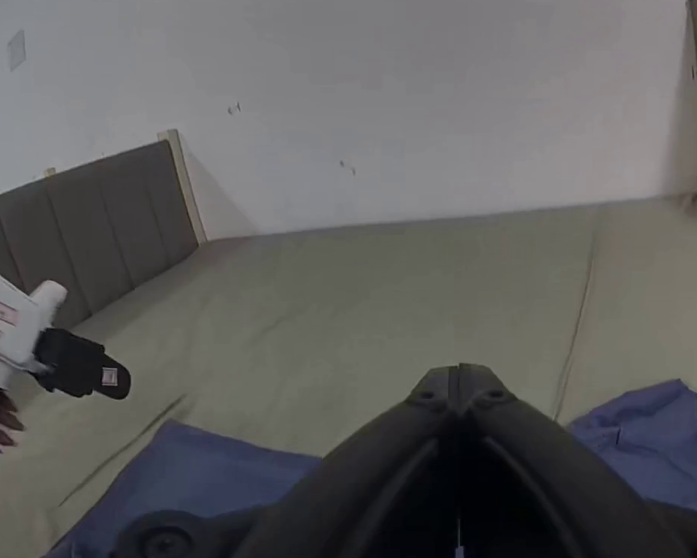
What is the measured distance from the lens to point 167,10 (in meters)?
1.133

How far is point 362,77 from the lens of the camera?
3.300ft

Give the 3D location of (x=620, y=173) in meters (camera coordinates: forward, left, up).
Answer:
(0.861, -0.654, 0.242)

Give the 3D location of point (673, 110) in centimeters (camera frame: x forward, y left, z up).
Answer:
(73.7, -75.7, 37.9)

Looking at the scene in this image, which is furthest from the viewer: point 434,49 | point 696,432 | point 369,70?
point 369,70

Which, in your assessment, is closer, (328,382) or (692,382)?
(692,382)

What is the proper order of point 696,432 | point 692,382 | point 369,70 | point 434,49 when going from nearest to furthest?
point 696,432 → point 692,382 → point 434,49 → point 369,70

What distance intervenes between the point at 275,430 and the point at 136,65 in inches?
52.58

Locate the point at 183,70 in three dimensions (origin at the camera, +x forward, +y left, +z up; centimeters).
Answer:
(120.3, 55.9, 62.0)

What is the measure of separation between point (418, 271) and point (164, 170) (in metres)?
0.903

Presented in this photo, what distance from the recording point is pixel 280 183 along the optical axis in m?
1.241

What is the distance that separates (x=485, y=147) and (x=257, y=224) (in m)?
0.742

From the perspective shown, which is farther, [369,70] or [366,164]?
[366,164]

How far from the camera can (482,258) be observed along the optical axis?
0.795 metres

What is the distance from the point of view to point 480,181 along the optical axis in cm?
101.0

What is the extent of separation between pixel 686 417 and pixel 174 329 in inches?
33.40

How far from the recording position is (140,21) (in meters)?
1.186

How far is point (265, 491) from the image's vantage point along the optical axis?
1.380ft

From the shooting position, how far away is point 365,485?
0.232 ft

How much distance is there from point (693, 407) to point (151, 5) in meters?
1.657

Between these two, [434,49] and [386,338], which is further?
[434,49]

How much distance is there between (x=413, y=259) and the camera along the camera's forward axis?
88.2 centimetres

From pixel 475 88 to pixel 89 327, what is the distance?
1101mm
